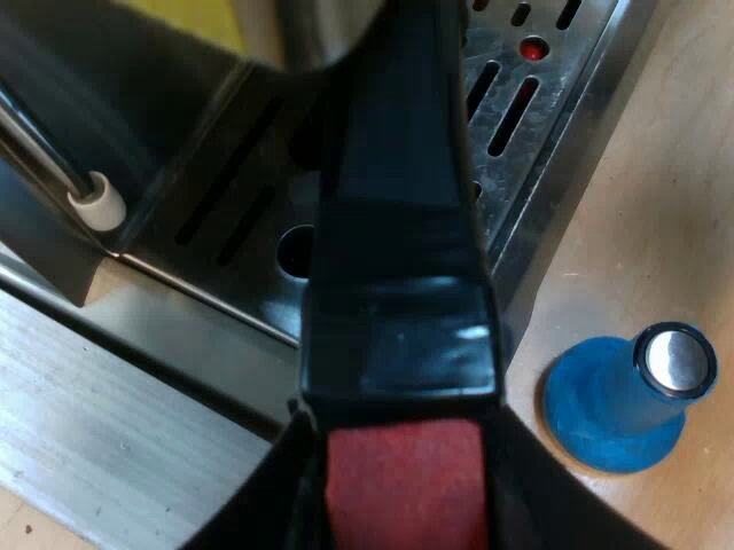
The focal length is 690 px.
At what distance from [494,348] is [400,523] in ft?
0.082

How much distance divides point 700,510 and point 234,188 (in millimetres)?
201

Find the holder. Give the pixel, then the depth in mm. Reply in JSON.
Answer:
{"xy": [395, 219], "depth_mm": 93}

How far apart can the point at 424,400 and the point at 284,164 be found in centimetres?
17.0

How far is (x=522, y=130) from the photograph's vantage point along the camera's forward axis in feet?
0.803

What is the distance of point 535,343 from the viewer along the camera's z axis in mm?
275

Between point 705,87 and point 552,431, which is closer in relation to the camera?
point 552,431

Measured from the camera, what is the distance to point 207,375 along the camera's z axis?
0.220 metres

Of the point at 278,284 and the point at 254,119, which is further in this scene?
the point at 254,119

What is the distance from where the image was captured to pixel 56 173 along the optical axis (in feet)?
0.606

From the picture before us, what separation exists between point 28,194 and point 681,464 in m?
0.235

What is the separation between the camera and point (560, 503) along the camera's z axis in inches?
3.21

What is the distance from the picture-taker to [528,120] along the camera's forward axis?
9.69 inches

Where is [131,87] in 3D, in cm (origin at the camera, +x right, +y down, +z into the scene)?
(-7.1, -6.0, 20.5)

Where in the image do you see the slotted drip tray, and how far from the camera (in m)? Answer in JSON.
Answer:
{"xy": [538, 115], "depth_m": 0.247}

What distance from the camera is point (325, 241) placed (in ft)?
0.300

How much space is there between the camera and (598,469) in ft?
0.844

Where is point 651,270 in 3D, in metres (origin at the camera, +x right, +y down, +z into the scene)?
(0.113, -0.009, 0.286)

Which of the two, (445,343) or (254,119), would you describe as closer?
(445,343)

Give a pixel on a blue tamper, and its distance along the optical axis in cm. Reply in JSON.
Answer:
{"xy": [614, 401], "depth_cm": 22.6}
